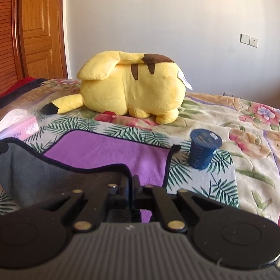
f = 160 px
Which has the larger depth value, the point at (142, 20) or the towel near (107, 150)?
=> The point at (142, 20)
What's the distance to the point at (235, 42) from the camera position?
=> About 0.988 m
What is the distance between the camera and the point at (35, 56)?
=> About 1.151 m
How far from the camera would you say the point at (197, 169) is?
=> About 0.316 m
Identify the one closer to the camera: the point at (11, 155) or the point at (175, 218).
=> The point at (175, 218)
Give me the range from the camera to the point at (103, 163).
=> About 0.313 m
